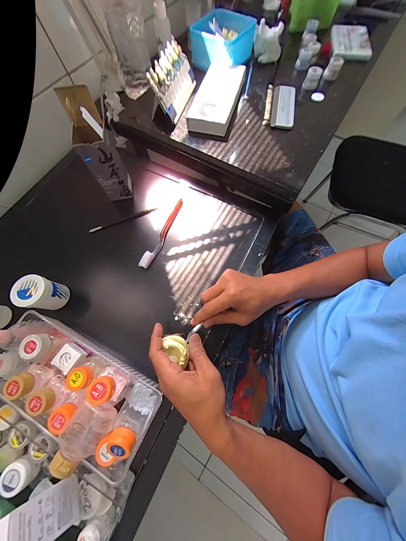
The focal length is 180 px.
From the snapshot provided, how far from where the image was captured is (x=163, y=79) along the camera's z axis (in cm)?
37.0

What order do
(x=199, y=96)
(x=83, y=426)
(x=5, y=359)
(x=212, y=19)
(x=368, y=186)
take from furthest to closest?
(x=368, y=186) → (x=199, y=96) → (x=212, y=19) → (x=5, y=359) → (x=83, y=426)

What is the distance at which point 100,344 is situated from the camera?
0.333 meters

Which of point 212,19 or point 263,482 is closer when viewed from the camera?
point 263,482

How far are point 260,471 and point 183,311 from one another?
250 mm

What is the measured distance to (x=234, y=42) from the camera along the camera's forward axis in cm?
43.8

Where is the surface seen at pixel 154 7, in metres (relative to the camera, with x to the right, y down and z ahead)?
(-0.109, -0.587, 0.395)

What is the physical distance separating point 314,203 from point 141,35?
3.847 feet

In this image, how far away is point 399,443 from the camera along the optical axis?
0.519 feet

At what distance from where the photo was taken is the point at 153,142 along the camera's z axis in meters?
0.442

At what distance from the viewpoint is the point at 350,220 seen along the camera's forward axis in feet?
2.510

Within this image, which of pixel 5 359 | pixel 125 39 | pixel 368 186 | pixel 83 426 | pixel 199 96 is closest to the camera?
pixel 83 426

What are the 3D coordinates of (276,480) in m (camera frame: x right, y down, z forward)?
(0.100, 0.285, 0.240)

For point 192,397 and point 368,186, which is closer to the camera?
point 192,397

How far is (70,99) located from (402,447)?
2.011 ft

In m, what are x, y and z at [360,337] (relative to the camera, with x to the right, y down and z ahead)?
(0.201, 0.086, 0.226)

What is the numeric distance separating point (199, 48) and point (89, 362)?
74.6cm

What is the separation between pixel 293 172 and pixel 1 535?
24.68 inches

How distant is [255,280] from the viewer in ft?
1.024

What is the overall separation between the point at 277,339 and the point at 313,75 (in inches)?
24.34

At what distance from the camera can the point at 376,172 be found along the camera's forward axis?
0.770 m

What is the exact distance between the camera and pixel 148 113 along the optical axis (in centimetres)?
50.7

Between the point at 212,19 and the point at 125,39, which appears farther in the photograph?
the point at 212,19
